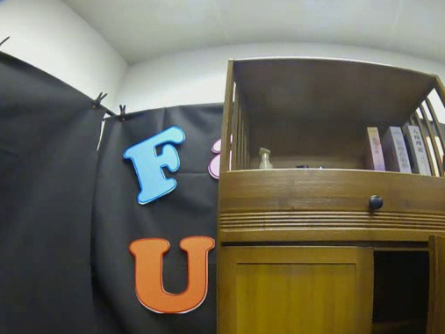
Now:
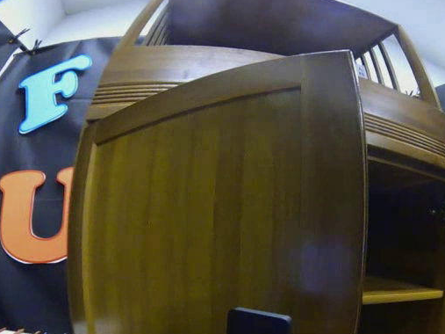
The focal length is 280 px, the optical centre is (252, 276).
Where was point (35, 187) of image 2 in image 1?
[162, 253]
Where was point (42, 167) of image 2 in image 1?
[165, 235]
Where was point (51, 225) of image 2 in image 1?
[178, 284]
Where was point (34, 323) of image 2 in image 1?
out of view
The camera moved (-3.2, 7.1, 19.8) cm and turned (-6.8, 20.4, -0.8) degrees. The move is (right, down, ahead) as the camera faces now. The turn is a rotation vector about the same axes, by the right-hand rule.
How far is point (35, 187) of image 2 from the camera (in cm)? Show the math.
In image 1: (162, 253)
Lens distortion: too large to triangulate
Estimated depth ≈ 55.5 cm
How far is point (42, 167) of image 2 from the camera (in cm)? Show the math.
In image 1: (165, 235)
Lens distortion: too large to triangulate
Estimated depth ≈ 55.3 cm
